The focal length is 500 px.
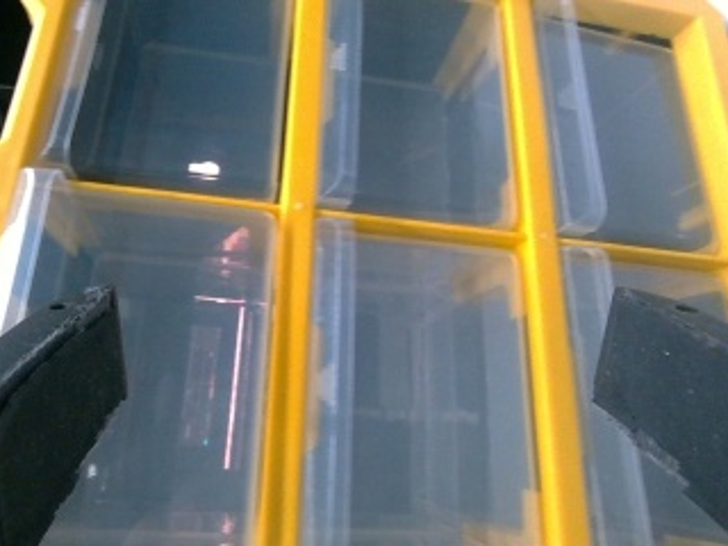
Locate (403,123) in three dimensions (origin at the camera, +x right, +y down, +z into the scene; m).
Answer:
(0.016, -0.060, 0.202)

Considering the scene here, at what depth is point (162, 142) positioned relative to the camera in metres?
0.17

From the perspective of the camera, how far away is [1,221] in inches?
5.50

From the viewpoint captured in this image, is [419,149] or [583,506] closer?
[583,506]

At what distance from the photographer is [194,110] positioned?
0.18m

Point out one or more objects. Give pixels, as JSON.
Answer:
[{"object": "clear drawers", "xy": [201, 342]}]

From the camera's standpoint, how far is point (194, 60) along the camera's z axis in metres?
0.19

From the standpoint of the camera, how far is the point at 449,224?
19.2cm

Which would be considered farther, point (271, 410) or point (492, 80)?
point (492, 80)

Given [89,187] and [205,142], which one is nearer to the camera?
[89,187]

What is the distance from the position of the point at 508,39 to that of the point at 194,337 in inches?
7.40

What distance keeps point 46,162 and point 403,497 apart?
0.16m

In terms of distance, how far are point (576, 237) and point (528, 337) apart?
4.8 centimetres

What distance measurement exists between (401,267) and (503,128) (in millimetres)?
80

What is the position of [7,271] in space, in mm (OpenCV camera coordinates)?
(-102, 0, 132)

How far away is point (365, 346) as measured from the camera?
0.560 ft

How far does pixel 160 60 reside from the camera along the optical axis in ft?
0.60

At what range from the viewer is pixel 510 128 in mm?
214
